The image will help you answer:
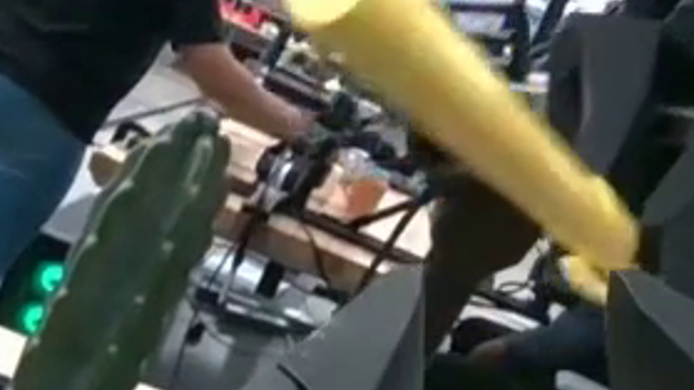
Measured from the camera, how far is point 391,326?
0.282ft

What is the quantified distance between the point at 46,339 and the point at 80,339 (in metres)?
0.018

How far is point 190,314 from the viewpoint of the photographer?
9.685ft

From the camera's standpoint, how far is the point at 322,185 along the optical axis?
201.8cm

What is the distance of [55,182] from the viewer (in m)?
1.939

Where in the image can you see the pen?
(451,100)

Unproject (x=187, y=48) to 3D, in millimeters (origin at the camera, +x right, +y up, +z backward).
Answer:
(-352, 332, -1874)

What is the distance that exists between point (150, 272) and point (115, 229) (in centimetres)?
2.9

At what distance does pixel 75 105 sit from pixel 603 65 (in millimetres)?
1765

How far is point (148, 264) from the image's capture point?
44.9cm

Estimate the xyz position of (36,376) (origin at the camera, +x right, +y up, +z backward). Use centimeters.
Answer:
(-16.4, -9.7, -46.0)

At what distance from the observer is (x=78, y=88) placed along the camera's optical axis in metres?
1.833

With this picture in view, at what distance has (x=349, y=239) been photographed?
1893 millimetres

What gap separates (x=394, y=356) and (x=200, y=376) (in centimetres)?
266.2

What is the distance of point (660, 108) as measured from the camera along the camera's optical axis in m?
0.216

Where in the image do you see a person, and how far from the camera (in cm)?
(53,63), 179.6 cm
